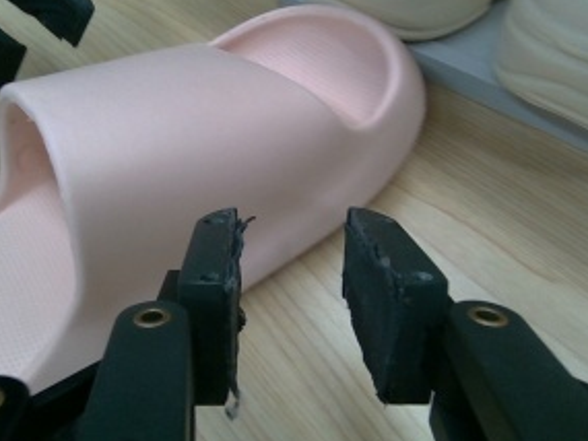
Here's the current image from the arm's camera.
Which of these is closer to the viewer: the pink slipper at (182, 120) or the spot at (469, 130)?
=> pink slipper at (182, 120)
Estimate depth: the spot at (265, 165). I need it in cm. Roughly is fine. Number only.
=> 13
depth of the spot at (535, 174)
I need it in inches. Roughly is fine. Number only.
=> 7
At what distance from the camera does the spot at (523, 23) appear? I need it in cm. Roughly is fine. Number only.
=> 14
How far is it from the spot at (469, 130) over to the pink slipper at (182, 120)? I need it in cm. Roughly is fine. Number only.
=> 12
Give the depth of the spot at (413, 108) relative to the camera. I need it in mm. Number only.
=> 163
